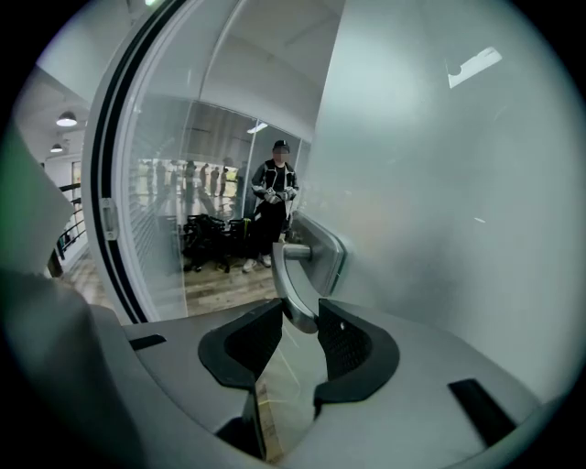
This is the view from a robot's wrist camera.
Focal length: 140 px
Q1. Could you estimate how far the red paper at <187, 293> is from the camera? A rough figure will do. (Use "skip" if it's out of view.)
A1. skip

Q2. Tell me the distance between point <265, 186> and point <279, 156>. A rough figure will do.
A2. 0.4 m

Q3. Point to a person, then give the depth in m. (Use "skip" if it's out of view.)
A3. <272, 196>, 1.4 m

